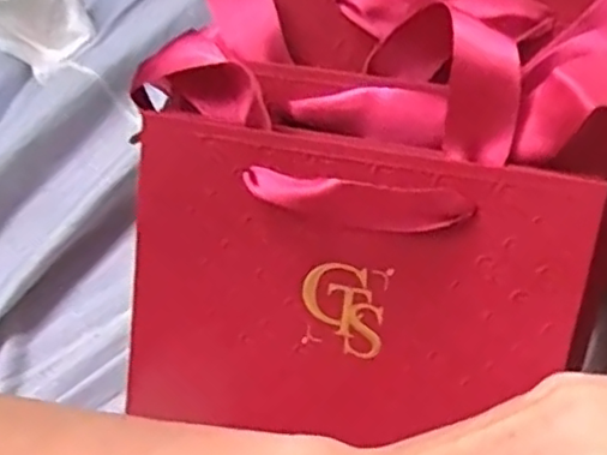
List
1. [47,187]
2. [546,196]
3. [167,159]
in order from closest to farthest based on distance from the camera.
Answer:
[546,196]
[167,159]
[47,187]

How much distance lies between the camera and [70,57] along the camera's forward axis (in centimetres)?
35.8

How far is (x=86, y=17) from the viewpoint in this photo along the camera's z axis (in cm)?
37.0

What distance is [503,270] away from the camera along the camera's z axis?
21.8 centimetres

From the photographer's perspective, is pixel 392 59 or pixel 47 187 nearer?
pixel 392 59

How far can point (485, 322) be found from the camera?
22.4 centimetres

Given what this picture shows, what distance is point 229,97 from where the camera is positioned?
0.794ft

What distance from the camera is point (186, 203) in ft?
0.771

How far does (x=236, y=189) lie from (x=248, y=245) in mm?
18

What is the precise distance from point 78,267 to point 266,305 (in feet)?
0.365

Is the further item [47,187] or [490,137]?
[47,187]

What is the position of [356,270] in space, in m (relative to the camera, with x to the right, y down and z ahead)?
(0.017, 0.013, 0.229)

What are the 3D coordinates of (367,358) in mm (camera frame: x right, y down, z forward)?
(20, 42, 234)

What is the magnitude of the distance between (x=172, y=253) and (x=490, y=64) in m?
0.112

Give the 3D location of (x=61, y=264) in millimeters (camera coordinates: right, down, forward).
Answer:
(-99, 16, 309)

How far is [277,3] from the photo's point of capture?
0.252m

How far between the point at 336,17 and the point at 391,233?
0.080m

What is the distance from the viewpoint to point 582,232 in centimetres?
21.1

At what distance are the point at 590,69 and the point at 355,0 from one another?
7.8 cm

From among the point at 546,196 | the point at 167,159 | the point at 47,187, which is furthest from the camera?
the point at 47,187

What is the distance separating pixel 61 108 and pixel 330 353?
189 mm

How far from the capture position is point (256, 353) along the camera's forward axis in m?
0.239

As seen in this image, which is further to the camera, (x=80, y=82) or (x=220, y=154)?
(x=80, y=82)
